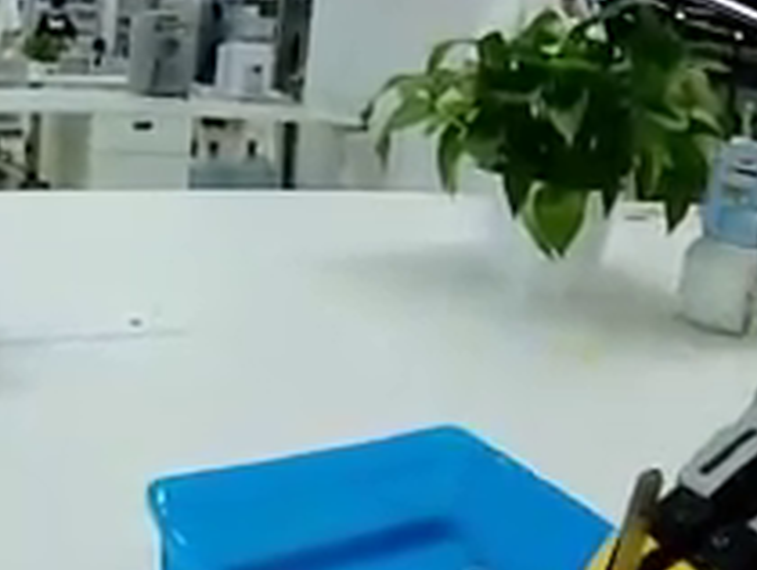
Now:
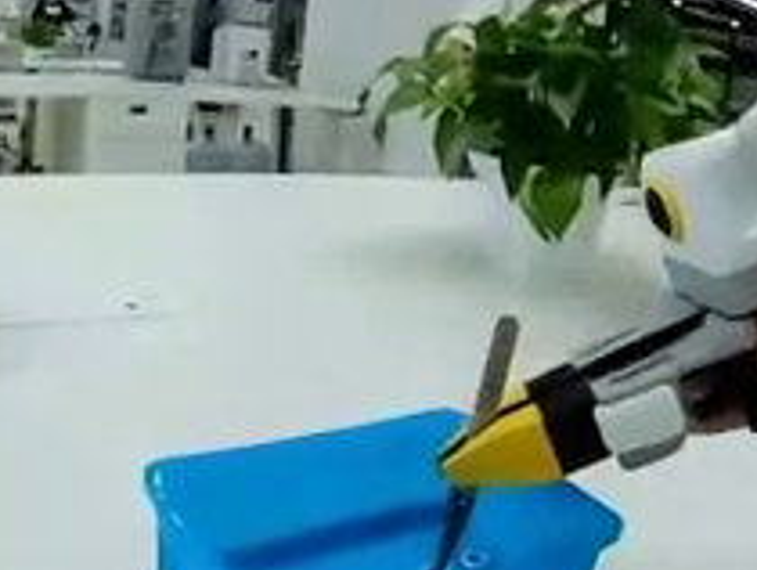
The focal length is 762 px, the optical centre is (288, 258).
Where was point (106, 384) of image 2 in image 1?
[109, 401]
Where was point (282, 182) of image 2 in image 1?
[286, 197]
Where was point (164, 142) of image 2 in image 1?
[168, 158]
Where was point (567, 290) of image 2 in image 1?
[569, 305]
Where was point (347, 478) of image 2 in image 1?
[350, 495]
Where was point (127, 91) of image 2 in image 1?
[132, 107]
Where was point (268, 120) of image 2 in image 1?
[272, 136]
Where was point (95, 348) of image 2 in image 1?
[99, 364]
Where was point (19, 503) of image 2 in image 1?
[23, 519]
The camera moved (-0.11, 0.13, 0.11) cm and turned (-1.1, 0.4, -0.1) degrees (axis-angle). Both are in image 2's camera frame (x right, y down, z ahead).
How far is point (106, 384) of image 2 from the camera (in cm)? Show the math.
In image 1: (109, 401)
Lens distortion: small
With the camera's turn undone = (109, 401) rotated by (1.1, -0.4, 0.1) degrees = (104, 386)
Disparity in x = 104 - 106 = -2 px, too small to triangulate
Depth ≈ 47.9 cm
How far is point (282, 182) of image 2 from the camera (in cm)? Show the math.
In image 1: (286, 197)
Lens distortion: small
With the camera's turn undone = (286, 197) rotated by (1.1, -0.4, 0.1) degrees = (281, 182)
Disparity in x = 281 - 282 = -1 px, too small to triangulate
Depth ≈ 118.4 cm
